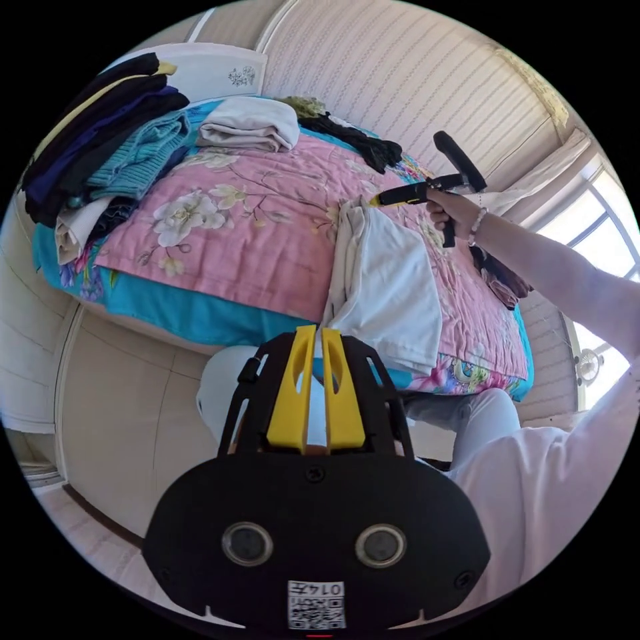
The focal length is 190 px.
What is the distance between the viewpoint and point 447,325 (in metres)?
0.39

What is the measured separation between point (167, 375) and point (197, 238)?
66.6 centimetres

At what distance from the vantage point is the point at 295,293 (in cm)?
27.3

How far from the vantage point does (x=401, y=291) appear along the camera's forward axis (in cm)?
33.7

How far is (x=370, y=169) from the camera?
1.926 feet

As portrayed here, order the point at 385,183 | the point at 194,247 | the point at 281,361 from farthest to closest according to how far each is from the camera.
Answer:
the point at 385,183 > the point at 194,247 > the point at 281,361

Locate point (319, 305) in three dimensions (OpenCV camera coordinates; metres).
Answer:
(-0.002, -0.033, 0.280)

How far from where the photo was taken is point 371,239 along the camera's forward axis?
35.8 centimetres

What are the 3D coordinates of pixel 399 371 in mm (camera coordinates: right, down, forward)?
(159, 92, 360)

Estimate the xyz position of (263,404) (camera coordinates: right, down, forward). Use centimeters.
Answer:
(-2.4, 3.2, 7.1)

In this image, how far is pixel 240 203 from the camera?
27.5 centimetres

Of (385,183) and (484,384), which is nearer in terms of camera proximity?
(484,384)

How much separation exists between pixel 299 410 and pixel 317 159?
671 millimetres

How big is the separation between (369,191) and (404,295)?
39.7 cm

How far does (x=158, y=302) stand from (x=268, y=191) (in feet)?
0.95

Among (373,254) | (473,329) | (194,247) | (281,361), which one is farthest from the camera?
(473,329)

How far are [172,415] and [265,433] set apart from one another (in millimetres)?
824

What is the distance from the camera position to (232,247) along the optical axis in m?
0.25

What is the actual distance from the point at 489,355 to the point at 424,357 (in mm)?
381

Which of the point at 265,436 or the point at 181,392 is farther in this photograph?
the point at 181,392

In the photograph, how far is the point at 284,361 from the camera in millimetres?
91

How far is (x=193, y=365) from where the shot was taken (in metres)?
0.66

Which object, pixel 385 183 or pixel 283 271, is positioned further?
pixel 385 183
